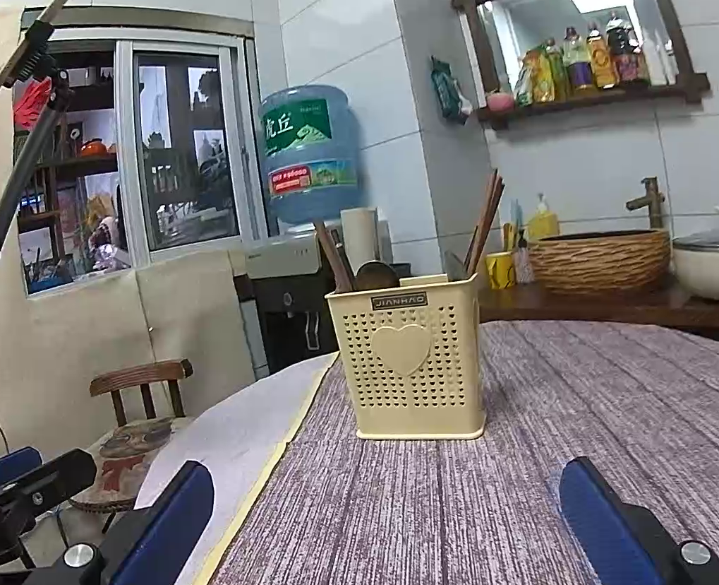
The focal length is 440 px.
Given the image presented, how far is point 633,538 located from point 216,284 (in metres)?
1.229

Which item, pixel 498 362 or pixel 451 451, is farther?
pixel 498 362

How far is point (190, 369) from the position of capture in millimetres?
910

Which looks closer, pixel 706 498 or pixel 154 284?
pixel 706 498

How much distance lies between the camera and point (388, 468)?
14.34 inches

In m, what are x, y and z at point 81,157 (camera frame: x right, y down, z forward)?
(-0.811, -0.412, 1.038)

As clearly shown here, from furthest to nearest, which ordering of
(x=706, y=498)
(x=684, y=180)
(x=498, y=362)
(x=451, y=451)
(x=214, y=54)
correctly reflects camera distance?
(x=214, y=54) > (x=684, y=180) > (x=498, y=362) > (x=451, y=451) > (x=706, y=498)

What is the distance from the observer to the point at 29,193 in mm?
942

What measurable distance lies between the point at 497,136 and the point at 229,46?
0.946 m

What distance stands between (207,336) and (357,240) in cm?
50.2

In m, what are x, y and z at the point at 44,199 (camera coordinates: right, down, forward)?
(-0.895, -0.288, 0.976)

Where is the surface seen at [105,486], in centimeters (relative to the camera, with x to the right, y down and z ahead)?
(-44.0, 31.4, 59.3)

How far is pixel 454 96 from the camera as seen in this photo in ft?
3.758

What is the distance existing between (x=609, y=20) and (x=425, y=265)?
0.960 meters

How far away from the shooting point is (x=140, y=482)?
61.1 cm

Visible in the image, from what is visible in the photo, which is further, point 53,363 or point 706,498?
point 53,363

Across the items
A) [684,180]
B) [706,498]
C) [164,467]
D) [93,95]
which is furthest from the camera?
[93,95]

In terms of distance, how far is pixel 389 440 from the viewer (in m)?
0.417

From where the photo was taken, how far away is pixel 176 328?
3.592 ft

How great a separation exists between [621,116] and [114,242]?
5.023ft

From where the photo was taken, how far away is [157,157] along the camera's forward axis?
1.155 metres

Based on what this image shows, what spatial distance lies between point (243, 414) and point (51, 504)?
43.6 cm

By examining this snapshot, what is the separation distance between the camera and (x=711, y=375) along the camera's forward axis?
38.5 cm
